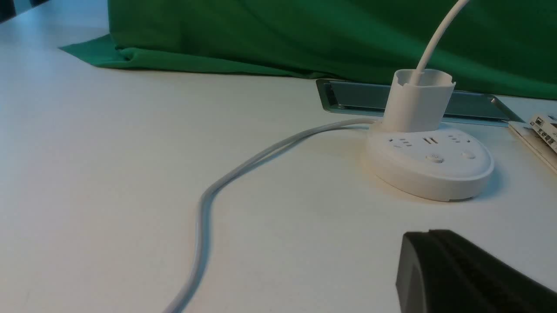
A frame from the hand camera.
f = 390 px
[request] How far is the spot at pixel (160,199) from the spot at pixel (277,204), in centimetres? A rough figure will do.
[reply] roughly 11 centimetres
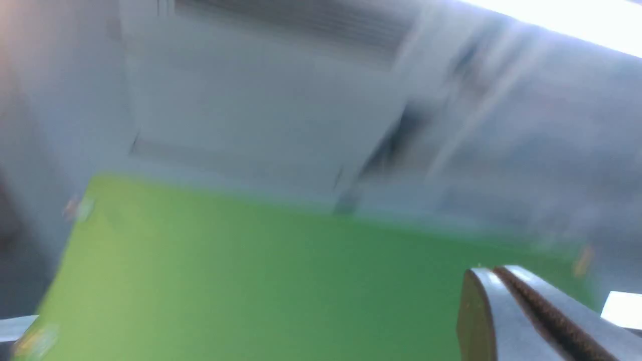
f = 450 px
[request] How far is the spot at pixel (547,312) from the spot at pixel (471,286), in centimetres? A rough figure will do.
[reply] roughly 2 centimetres
